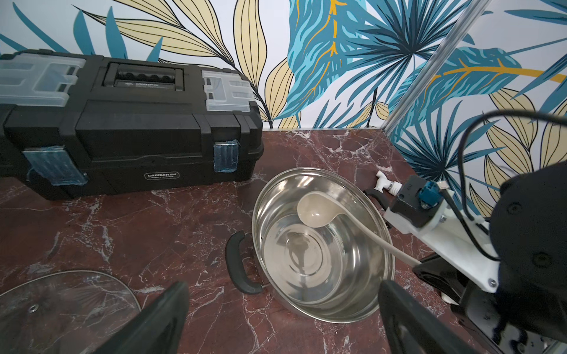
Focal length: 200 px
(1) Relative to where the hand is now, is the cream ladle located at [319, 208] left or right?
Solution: right
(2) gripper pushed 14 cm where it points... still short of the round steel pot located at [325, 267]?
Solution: yes
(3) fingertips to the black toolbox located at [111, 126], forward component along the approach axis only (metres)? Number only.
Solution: 0.235
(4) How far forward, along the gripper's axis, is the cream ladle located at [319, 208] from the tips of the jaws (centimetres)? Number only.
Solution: 25.2
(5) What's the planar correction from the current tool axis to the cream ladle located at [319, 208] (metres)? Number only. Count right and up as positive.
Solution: (0.071, -0.137)
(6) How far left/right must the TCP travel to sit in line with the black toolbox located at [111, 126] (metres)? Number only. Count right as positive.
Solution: -0.259
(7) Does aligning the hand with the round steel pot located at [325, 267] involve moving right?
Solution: yes
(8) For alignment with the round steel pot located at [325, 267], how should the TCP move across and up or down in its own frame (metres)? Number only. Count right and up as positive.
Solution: (0.092, -0.270)
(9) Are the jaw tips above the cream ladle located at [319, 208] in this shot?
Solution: no
